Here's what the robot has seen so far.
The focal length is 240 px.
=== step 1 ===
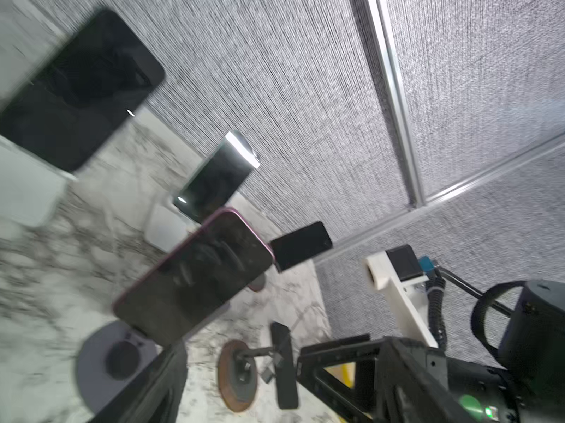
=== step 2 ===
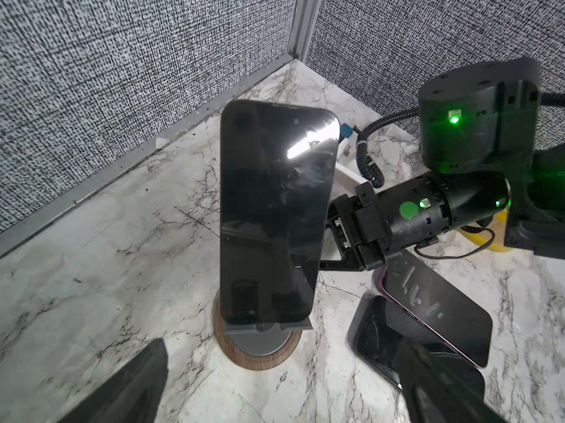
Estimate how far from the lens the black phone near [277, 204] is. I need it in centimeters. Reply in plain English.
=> Approximately 14.3 centimeters.
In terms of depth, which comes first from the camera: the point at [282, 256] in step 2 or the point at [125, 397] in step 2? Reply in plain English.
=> I'd say the point at [125, 397] in step 2.
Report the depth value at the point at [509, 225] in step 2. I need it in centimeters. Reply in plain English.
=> Somewhere near 17.1 centimeters.
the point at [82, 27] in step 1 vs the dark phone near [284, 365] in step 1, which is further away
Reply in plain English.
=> That's the dark phone near [284, 365] in step 1.
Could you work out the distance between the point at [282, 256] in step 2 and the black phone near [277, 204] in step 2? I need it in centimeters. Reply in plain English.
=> Just about 3.3 centimeters.
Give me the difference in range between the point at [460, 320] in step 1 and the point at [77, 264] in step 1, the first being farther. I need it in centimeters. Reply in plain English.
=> 44.5 centimeters behind.
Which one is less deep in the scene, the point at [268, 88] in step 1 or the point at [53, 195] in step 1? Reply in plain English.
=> Closer: the point at [53, 195] in step 1
